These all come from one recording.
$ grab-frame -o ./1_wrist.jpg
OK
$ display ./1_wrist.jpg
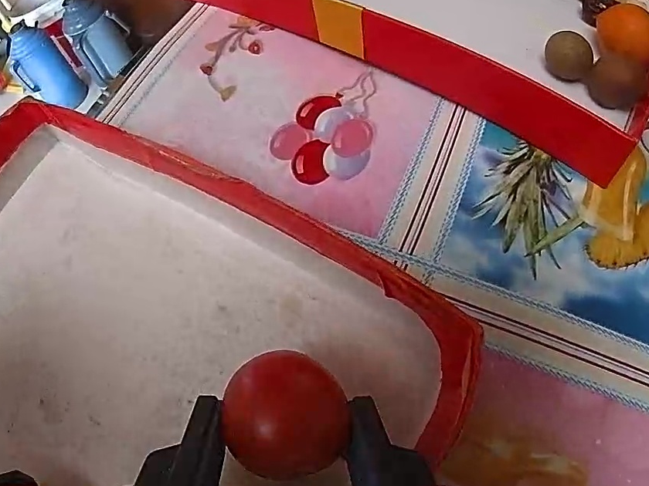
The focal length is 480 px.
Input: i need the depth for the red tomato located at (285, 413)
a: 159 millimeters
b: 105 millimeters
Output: b
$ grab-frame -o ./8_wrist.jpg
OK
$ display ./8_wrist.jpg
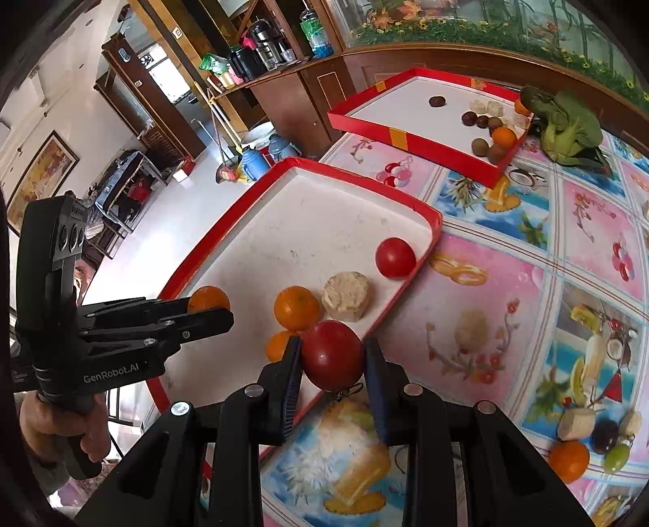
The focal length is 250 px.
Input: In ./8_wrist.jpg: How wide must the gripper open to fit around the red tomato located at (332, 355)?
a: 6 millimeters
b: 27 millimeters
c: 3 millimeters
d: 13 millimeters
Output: b
